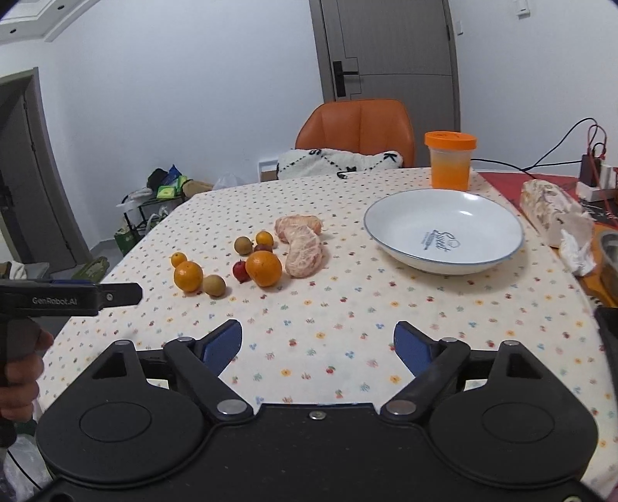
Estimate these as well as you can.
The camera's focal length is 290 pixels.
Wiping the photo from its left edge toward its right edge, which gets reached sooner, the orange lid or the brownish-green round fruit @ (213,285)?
the brownish-green round fruit
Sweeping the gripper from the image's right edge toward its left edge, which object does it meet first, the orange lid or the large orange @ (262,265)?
the orange lid
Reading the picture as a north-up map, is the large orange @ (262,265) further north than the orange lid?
no
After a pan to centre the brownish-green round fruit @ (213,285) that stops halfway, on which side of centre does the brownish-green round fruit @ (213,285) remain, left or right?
left
